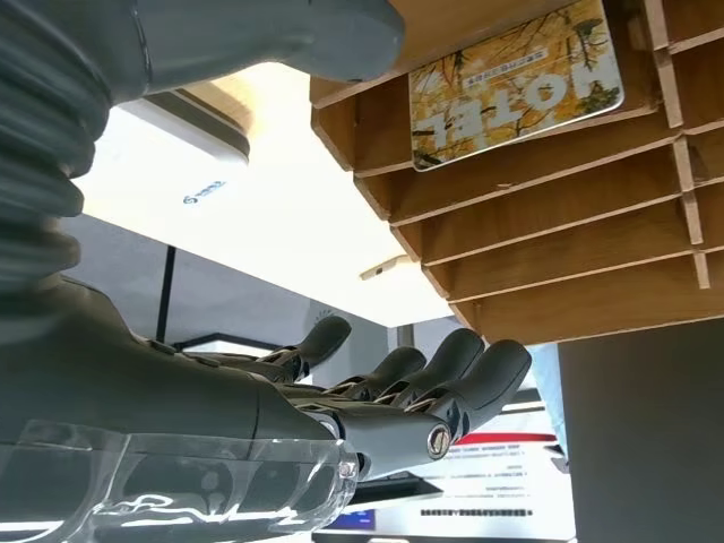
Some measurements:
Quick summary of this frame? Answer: A dark grey robot hand reaches across a bright white surface beside a slotted wooden rack holding a hotel card, with a lit screen in the background.
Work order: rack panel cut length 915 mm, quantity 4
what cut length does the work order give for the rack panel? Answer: 915 mm
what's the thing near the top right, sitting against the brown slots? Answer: It's a yellow card with a tree pattern and the word HOTEL printed on it.
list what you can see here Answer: A robot hand, a slotted wooden rack, a hotel card, a white surface and a lit screen.
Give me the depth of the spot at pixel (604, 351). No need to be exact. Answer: roughly 240mm
